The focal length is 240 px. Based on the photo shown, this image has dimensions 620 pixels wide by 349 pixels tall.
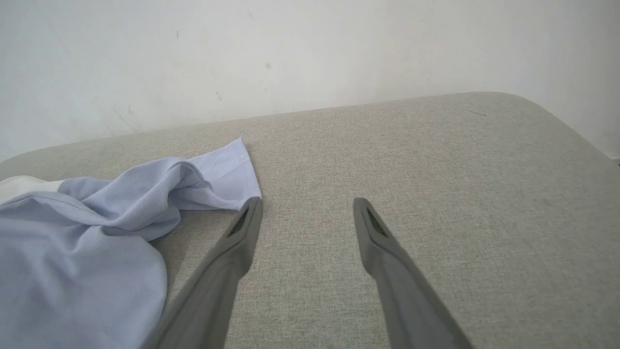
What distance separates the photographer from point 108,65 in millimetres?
485

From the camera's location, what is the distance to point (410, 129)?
0.317m

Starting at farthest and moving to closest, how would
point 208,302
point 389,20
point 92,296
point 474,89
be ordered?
point 474,89 > point 389,20 > point 92,296 > point 208,302

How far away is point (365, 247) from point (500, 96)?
0.445 meters

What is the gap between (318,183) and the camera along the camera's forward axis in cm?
25.9

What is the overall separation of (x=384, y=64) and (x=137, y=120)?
586 millimetres

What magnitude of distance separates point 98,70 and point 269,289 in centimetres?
60.4

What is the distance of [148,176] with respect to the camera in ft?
0.704

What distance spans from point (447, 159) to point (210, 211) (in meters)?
0.261

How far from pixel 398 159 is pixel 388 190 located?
5.2cm

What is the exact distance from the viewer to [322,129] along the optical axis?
1.135 feet

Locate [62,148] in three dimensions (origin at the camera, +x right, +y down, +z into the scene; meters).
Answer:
(-0.480, -0.049, 0.449)

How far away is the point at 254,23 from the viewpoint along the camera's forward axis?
42.7cm

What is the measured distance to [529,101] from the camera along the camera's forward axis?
36.6 centimetres

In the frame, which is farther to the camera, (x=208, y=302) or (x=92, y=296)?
(x=92, y=296)

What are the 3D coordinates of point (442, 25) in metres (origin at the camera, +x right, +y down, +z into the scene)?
(0.240, -0.264, 0.418)

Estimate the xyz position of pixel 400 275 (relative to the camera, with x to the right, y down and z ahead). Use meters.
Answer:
(0.028, 0.031, 0.072)

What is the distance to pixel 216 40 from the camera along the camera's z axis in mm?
447

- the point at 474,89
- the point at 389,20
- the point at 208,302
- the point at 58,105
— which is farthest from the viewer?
the point at 58,105

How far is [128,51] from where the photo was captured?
46.4cm

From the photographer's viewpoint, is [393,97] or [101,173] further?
[393,97]

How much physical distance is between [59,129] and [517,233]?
0.945 metres

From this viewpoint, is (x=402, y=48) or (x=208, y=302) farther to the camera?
(x=402, y=48)
